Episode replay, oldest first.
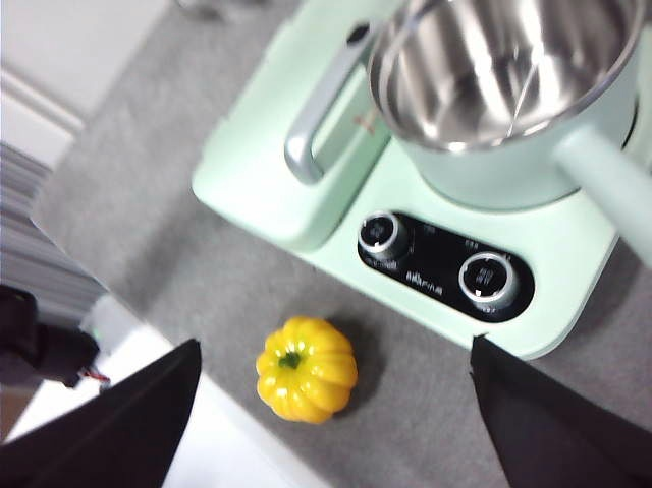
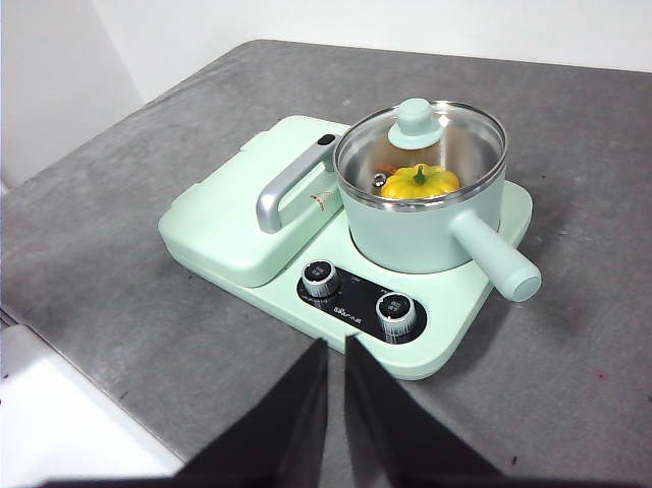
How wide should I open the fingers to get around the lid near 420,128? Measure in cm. ~9.5 cm
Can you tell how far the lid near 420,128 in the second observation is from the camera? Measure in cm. ~39.1 cm
